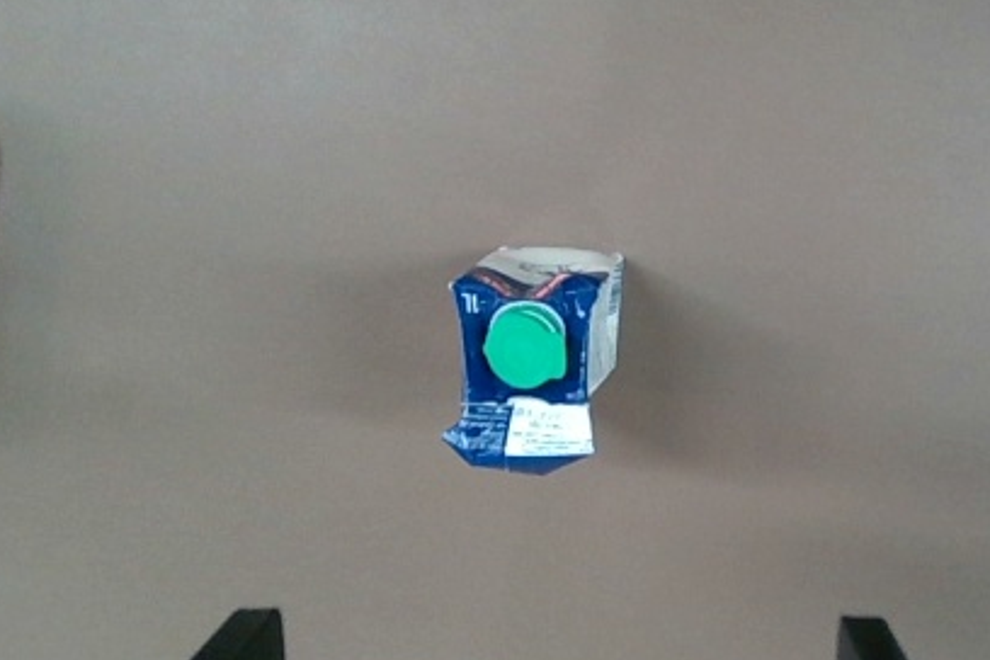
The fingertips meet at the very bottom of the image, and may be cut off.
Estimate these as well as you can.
the milk @ (532, 362) side relative to gripper (left/right) ... left
the milk @ (532, 362) ahead of fingertips along the gripper's pointing direction ... 21.3 cm
